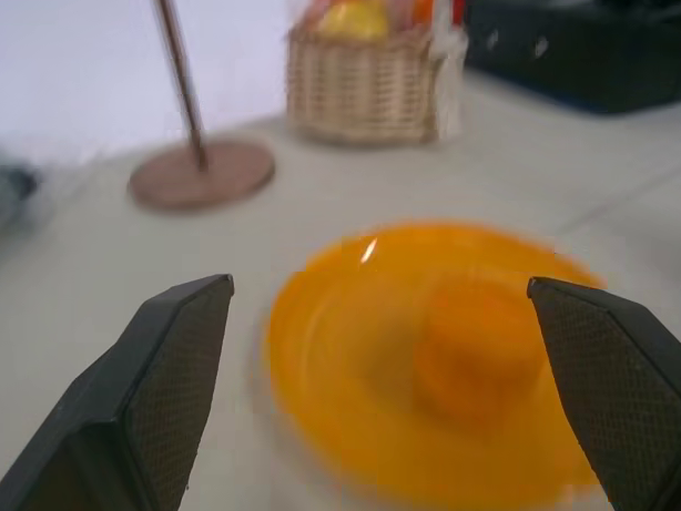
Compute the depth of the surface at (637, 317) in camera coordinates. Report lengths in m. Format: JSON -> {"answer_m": 0.073}
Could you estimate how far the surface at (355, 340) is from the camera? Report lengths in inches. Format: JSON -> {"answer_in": 10.0}
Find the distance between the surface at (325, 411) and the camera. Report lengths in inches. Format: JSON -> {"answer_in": 8.3}
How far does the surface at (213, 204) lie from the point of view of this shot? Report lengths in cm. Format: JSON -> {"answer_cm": 39.4}
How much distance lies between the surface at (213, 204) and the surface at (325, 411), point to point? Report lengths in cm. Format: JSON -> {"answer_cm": 24.5}
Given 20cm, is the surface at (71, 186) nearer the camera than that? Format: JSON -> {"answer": false}
